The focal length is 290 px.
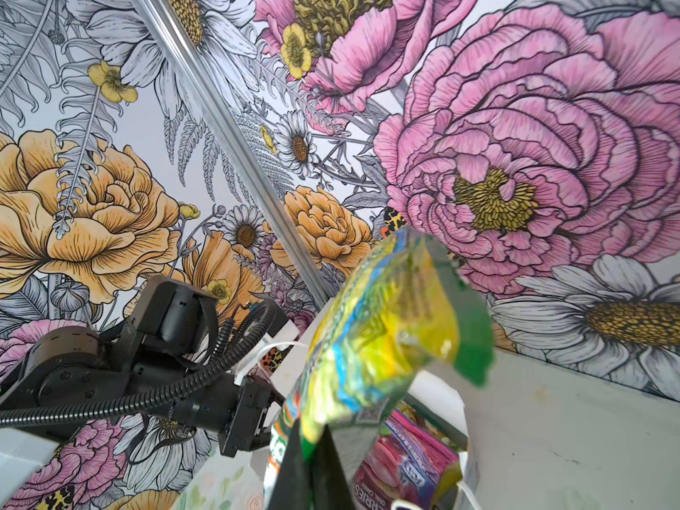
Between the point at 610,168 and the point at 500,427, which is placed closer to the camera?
the point at 610,168

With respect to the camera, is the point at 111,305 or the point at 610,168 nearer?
the point at 610,168

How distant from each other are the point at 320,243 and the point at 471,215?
14.46 inches

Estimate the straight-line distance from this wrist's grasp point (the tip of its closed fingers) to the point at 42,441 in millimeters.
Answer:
254

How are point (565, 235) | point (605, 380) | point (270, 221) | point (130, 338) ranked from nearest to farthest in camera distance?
point (130, 338), point (565, 235), point (605, 380), point (270, 221)

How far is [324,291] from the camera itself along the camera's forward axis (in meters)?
0.835

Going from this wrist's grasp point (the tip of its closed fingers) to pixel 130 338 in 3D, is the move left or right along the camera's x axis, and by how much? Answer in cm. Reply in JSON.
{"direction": "left", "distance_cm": 18.6}

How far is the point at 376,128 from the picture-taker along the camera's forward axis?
0.423 metres

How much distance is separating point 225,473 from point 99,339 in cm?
47.1

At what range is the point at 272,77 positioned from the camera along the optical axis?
0.468 m

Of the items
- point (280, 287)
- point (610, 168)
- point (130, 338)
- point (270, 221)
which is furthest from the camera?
point (280, 287)

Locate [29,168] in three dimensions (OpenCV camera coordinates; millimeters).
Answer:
(-468, -122, 386)

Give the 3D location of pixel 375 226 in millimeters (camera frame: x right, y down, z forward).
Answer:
(62, -49, 556)

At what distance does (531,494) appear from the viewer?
15.82 inches

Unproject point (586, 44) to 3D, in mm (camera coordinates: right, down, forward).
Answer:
(201, -162, 267)

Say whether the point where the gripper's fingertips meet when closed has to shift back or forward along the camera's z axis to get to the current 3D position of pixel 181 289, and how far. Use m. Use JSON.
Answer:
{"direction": "forward", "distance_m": 0.174}

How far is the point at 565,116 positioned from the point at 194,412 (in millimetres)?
451

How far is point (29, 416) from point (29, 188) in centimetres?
38.1

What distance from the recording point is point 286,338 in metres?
0.323

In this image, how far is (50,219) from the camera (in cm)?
40.8

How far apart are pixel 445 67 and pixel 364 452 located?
14.14 inches

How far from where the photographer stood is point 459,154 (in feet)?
1.250

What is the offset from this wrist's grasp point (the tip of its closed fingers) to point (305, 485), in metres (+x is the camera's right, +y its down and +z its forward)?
(0.002, -0.007, -0.031)

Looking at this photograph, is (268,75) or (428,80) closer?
(428,80)

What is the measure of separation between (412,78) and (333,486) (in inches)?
15.32

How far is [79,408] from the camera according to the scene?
0.659 feet

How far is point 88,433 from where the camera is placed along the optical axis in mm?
466
